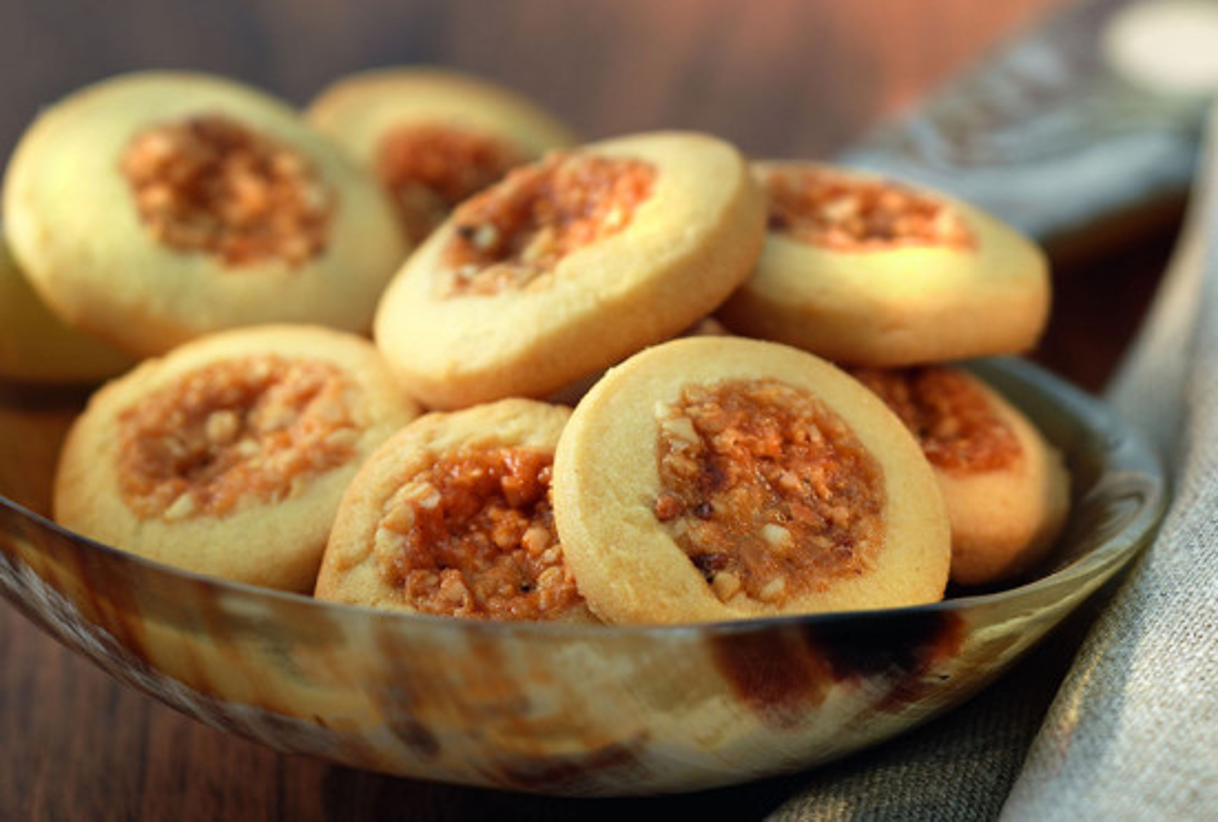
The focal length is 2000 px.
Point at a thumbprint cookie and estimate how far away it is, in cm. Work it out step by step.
Location: (745, 488)
Endpoints: (554, 466), (944, 515)
Apparent size = √((944 − 554)² + (515 − 466)²) = 393 px
Actual size ≈ 5.3 cm
Distance from the camera = focal length × actual size / apparent size = 2000 × 5.3 / 393 = 27.0 cm
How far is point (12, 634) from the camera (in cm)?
33.9
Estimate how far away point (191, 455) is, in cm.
31.1
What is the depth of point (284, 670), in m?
0.25
